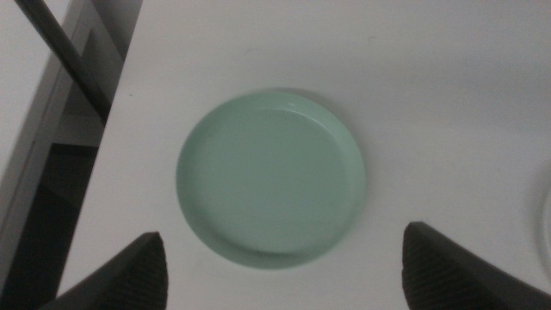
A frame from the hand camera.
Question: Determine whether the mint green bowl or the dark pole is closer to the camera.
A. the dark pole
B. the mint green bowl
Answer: A

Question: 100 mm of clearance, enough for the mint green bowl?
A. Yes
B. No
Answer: B

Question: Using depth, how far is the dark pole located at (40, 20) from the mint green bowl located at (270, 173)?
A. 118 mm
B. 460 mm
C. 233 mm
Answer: C

